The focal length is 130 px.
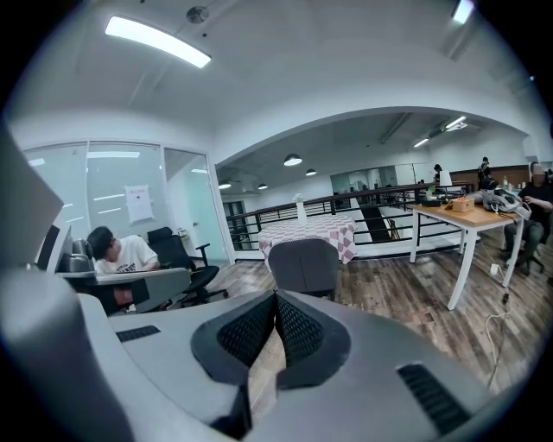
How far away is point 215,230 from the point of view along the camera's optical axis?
255.6cm

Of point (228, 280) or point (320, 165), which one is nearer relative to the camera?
point (228, 280)

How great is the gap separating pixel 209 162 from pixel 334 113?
2373mm

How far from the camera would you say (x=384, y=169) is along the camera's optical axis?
5.056 m

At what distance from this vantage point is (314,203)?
77.18 inches

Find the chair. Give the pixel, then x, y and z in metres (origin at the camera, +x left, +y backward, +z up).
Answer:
(302, 264), at (-0.146, -0.704, -0.223)

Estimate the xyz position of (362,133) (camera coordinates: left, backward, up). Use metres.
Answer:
(-3.328, -3.892, 3.560)

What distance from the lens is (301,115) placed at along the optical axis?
1.629 m

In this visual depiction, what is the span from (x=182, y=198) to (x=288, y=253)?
3.307 metres

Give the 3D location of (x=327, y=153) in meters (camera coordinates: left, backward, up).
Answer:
(-2.385, -5.488, 3.402)

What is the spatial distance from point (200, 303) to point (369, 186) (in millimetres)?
7613

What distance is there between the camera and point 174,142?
1624 millimetres

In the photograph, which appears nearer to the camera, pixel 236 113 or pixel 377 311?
pixel 377 311

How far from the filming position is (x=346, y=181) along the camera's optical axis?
19.612ft

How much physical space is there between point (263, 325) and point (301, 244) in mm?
589

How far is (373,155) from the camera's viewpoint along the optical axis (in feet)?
15.722

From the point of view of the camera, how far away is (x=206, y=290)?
1688mm
